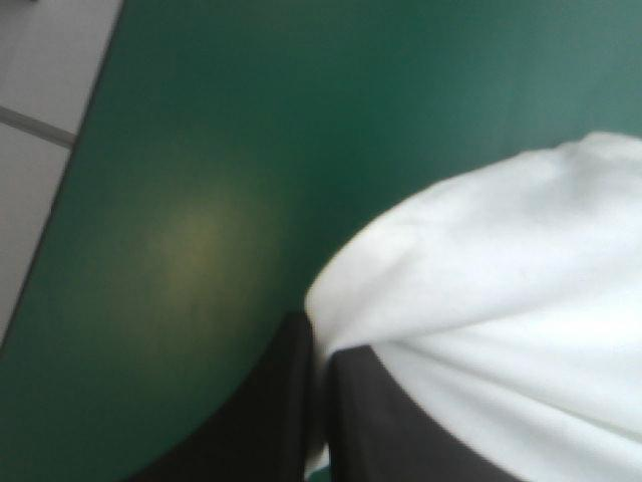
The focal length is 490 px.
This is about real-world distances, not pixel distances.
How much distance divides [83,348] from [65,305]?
22mm

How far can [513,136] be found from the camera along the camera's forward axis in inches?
8.39

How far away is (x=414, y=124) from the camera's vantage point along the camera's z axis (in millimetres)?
219

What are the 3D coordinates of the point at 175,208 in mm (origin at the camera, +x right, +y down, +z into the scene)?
(-66, -4, 231)

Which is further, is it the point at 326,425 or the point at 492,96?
the point at 492,96

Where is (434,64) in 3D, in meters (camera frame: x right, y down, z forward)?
(0.052, -0.066, 0.219)

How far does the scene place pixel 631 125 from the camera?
20.7 cm

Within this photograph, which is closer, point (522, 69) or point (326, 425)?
point (326, 425)

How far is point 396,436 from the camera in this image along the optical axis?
0.069 meters

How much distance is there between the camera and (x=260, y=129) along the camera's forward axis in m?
0.228

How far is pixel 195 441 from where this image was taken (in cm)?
6.7

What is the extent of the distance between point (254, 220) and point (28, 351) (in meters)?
0.126

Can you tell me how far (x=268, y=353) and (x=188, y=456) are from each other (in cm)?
3.2

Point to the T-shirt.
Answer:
(501,291)

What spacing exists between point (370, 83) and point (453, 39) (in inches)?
1.58

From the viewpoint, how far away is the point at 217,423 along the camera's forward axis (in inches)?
2.84

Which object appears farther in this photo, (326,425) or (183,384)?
(183,384)

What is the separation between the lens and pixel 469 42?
0.217 metres
